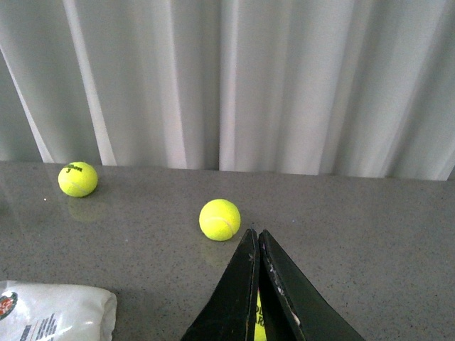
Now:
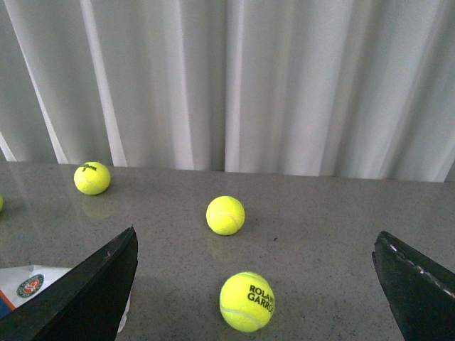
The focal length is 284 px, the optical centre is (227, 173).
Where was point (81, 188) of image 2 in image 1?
[66, 190]
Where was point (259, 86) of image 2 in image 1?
[255, 80]
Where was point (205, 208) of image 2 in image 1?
[199, 211]
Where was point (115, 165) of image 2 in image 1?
[104, 163]
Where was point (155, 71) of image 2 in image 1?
[144, 64]
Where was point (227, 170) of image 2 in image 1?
[221, 169]
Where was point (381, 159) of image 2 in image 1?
[382, 157]
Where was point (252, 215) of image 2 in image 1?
[248, 218]
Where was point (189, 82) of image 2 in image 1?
[180, 77]
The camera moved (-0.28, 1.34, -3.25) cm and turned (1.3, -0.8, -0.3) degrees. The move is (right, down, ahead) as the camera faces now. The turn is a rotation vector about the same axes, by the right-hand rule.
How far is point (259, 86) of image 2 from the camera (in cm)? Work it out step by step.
Match in image 1: (255, 80)
Lens distortion: small
Corrected for the turn = (255, 80) rotated by (-1.3, 0.8, 0.3) degrees = (259, 87)
Parallax in y = 87 - 86 = 1 px, too small to triangulate
Depth by eye ≈ 59.5 cm
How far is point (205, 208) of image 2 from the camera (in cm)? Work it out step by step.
Match in image 1: (199, 211)
Lens distortion: small
Corrected for the turn = (199, 211) rotated by (-1.3, 0.8, 0.3) degrees = (203, 217)
Parallax in y = 217 - 208 = 9 px, too small to triangulate
Depth by eye ≈ 56.6 cm
